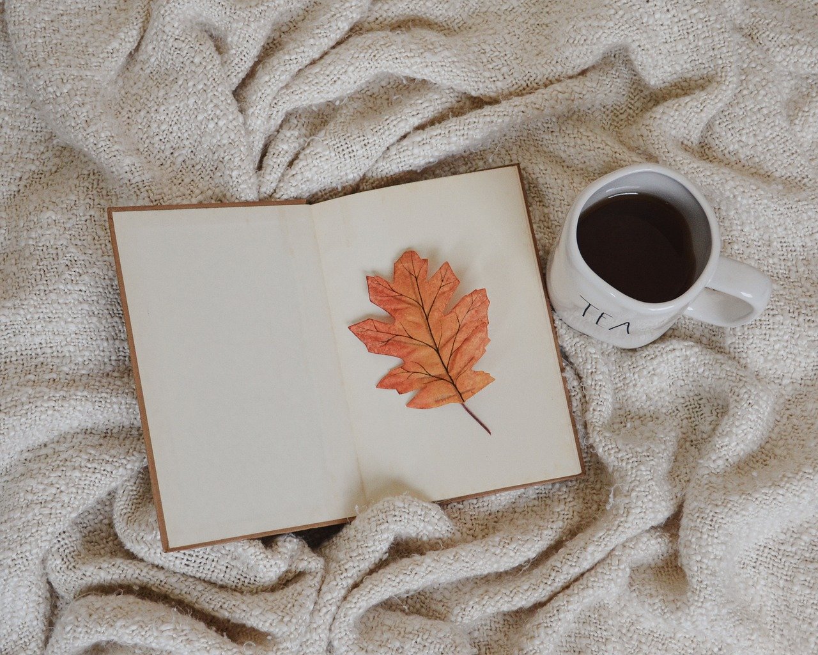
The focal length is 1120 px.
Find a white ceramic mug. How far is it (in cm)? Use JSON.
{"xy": [634, 316], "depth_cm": 69.4}
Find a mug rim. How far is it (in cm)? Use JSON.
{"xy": [616, 291], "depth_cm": 68.2}
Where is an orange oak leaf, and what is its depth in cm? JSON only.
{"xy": [428, 334], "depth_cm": 74.2}
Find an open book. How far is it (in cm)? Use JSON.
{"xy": [305, 369], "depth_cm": 73.4}
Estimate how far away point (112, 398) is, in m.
0.747
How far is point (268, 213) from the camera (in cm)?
74.6
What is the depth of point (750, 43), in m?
0.794
